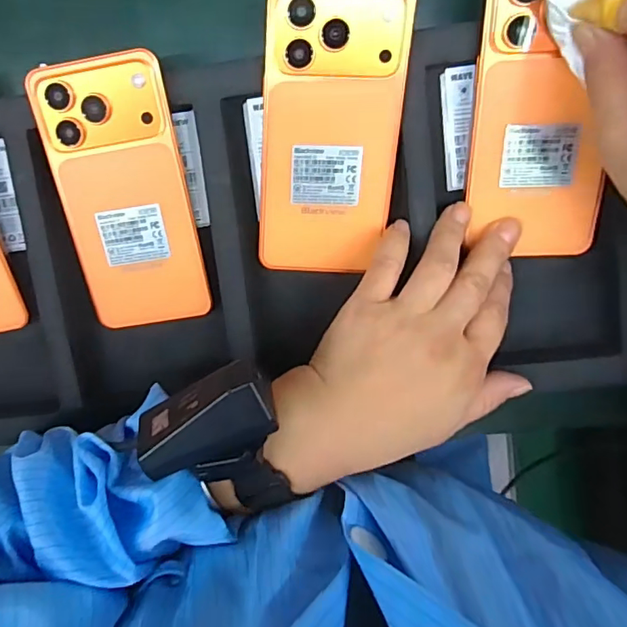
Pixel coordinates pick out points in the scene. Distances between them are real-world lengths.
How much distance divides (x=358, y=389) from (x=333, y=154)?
13.0 centimetres

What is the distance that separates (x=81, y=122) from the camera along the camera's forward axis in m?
0.261

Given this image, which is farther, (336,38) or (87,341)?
(87,341)

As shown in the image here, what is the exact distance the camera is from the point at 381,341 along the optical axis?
277 mm

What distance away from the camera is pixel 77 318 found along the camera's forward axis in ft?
1.024

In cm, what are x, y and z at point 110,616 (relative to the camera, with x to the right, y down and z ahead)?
(-9.2, 13.1, 24.0)

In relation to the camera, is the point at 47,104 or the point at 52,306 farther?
the point at 52,306

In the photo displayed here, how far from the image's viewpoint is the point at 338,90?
0.880ft

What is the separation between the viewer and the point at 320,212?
11.88 inches

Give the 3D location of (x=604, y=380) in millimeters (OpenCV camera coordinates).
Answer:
(173, 36, 344)

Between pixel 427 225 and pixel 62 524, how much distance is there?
0.813 ft

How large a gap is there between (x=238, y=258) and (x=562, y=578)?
21.9 centimetres

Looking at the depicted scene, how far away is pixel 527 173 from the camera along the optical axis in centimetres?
30.0

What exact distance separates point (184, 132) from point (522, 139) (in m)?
0.196

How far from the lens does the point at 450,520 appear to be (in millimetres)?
291

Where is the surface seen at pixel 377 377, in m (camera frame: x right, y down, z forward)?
(0.031, 0.030, 0.279)

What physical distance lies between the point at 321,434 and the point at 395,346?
0.197 feet

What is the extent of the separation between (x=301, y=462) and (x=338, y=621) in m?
0.070

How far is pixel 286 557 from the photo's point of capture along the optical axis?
0.251m

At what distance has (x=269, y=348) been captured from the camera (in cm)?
33.1

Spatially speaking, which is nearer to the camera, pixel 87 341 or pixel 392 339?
pixel 392 339
